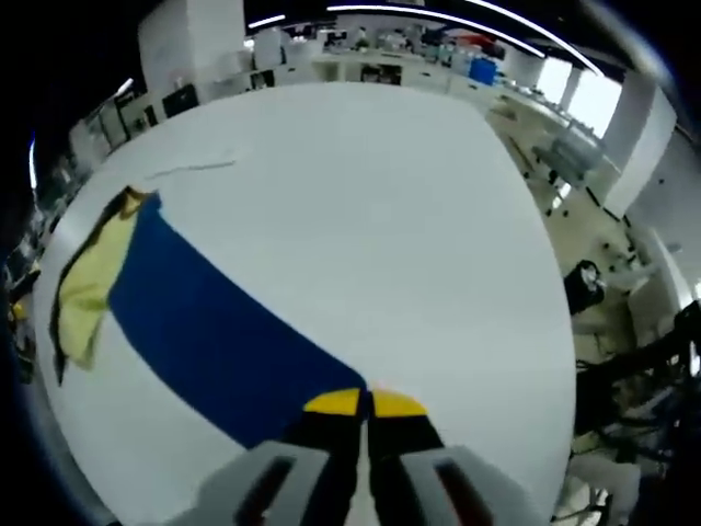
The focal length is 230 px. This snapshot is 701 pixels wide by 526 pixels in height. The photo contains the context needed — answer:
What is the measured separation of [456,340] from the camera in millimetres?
163

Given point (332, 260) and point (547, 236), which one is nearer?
point (332, 260)

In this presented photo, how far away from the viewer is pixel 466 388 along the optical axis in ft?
0.47

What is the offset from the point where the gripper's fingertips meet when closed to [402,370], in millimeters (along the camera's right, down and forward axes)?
(17, 6, 24)

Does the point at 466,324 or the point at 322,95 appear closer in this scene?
the point at 466,324

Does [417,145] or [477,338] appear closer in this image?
[477,338]

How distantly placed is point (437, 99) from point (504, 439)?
797mm

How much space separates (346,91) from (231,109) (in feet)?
1.20

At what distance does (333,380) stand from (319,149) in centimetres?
30.7

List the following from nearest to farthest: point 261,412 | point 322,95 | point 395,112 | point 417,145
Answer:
point 261,412 → point 417,145 → point 395,112 → point 322,95

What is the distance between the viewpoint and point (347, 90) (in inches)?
20.12

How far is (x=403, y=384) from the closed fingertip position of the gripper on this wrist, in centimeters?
3.0

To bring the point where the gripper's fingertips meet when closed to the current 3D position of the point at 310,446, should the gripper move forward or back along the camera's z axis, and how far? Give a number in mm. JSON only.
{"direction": "back", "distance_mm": 67}

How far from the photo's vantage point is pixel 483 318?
0.564 feet

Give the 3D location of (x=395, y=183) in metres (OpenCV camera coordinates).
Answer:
(0.041, -0.118, 0.255)

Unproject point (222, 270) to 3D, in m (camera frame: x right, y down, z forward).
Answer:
(-0.130, -0.012, 0.188)

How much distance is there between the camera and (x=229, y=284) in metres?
0.18

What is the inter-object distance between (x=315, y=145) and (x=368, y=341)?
0.30 m

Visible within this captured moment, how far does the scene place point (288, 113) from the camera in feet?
1.30

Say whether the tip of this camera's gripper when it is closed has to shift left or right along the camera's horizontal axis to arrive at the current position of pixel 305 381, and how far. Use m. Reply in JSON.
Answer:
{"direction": "left", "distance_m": 0.048}

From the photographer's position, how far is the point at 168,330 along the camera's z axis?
14.6 cm

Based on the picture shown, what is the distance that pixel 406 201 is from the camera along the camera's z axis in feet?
0.78

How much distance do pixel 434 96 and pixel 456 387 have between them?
779mm

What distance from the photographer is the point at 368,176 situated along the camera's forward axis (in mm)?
259

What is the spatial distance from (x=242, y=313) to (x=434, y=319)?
15.0cm

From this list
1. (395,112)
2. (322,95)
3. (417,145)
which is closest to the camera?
(417,145)

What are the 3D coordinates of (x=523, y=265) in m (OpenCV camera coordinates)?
(0.172, -0.018, 0.202)
